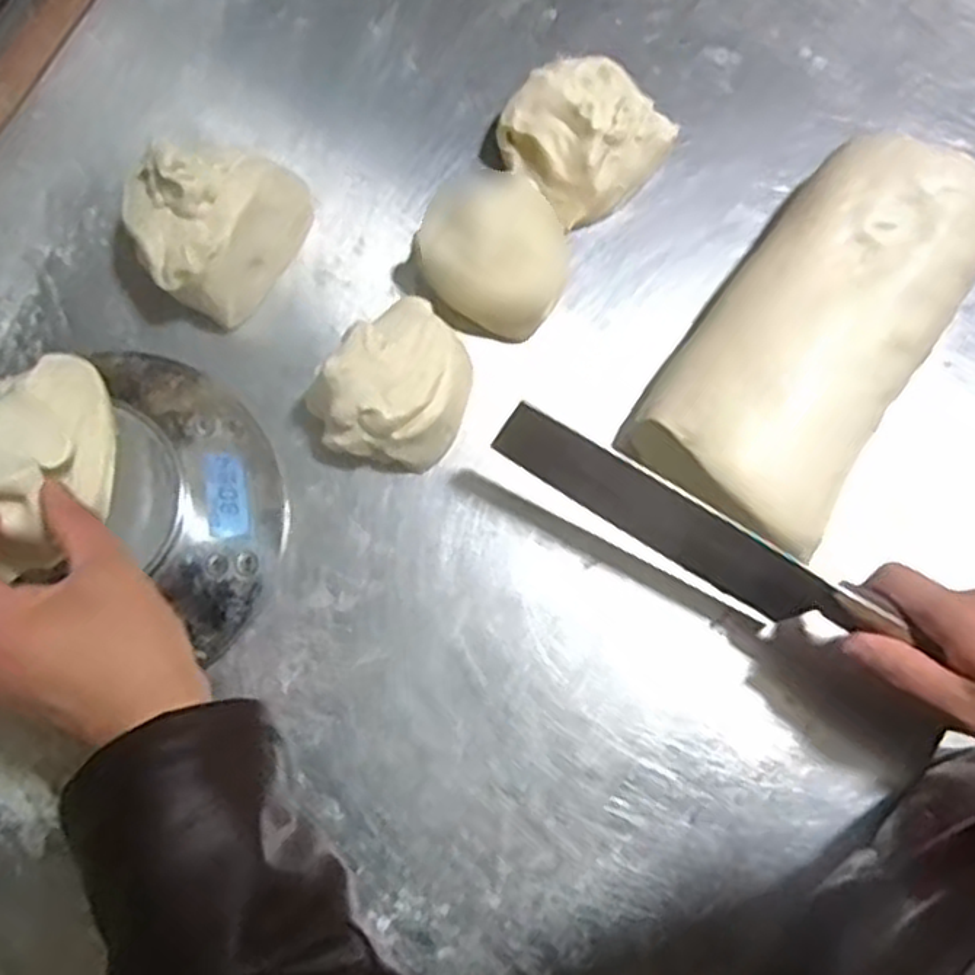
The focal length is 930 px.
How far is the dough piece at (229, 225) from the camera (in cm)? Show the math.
Endpoints: (134, 171), (283, 272)
True size ≈ 10.3 cm
Size in pixels = √((283 − 134)² + (272 − 171)²) = 180 px
Depth = focal length × true size / size in pixels = 930 × 10.3 / 180 = 53.2 cm
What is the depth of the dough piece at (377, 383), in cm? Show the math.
Endpoints: (407, 296), (407, 470)
True size ≈ 9.7 cm
Size in pixels = 470 − 296 = 174 px
Depth = focal length × true size / size in pixels = 930 × 9.7 / 174 = 51.8 cm
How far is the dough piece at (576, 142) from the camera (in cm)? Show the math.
Endpoints: (527, 77), (638, 191)
True size ≈ 9.5 cm
Size in pixels = √((638 − 527)² + (191 − 77)²) = 159 px
Depth = focal length × true size / size in pixels = 930 × 9.5 / 159 = 55.6 cm
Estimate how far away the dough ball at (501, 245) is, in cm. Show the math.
Endpoints: (493, 170), (493, 338)
True size ≈ 9.7 cm
Size in pixels = 338 − 170 = 168 px
Depth = focal length × true size / size in pixels = 930 × 9.7 / 168 = 53.7 cm
